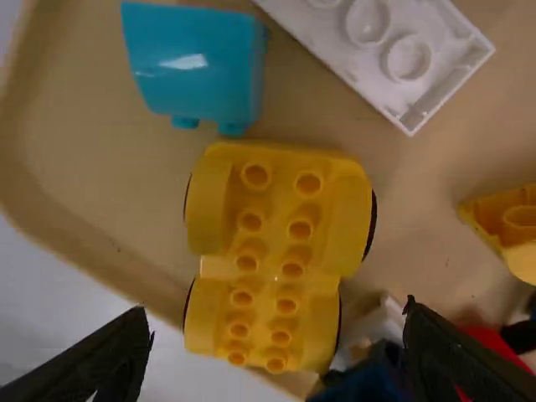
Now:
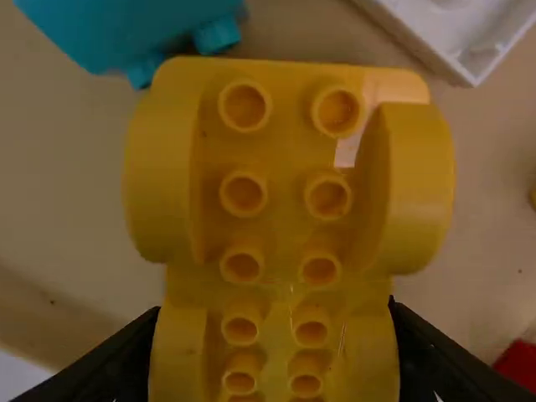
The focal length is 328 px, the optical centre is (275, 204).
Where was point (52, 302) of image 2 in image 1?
[118, 250]
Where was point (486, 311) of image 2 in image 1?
[423, 287]
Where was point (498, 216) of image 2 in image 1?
[434, 221]
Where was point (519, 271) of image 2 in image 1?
[448, 261]
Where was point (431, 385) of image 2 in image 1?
on the gripper
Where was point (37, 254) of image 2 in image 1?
[112, 216]
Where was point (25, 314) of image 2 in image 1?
[101, 256]
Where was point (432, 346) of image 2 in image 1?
on the gripper
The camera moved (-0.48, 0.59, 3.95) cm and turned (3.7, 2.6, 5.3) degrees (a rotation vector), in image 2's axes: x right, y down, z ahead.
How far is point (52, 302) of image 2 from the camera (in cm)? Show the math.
Same point in image 1: (118, 250)
Lens distortion: small
With the camera's turn undone = (118, 250) rotated by (-3.7, -2.6, -5.3) degrees = (103, 289)
Shift in x = 103 - 52 = 51 px
Pixels from centre = 103 - 275 = -172 px
Depth = (focal length × move right - pixels from centre × move ahead) / shift = (328 × (-0.48) - (-172) × 3.95) / 51 = (-157.44 - (-679.4)) / 51 = 521.96 / 51 = 10.2 cm
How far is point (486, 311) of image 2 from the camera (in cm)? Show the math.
Same point in image 1: (423, 287)
Lens distortion: small
With the camera's turn undone = (423, 287) rotated by (-3.7, -2.6, -5.3) degrees = (416, 295)
Shift in x = 416 - 486 = -70 px
Pixels from centre = 416 - 275 = 141 px
Depth = (focal length × move right - pixels from centre × move ahead) / shift = (328 × (-0.48) - 141 × 3.95) / (-70) = (-157.44 - 556.95) / (-70) = -714.39 / (-70) = 10.2 cm
